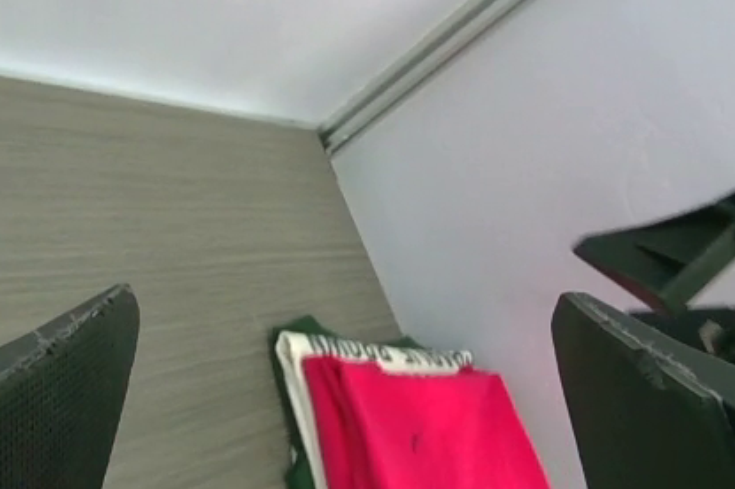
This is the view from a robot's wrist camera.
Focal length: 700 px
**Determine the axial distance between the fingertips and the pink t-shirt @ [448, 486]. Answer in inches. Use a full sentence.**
In the gripper's forward direction, the gap from the tips to the pink t-shirt @ [448, 486] measures 3.7 in.

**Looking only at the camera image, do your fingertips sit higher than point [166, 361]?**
Yes.

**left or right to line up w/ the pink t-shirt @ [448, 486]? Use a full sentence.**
The pink t-shirt @ [448, 486] lies to the gripper's right.

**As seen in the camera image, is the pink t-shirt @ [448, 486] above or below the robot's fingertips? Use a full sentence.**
In the camera image, the pink t-shirt @ [448, 486] is below the robot's fingertips.

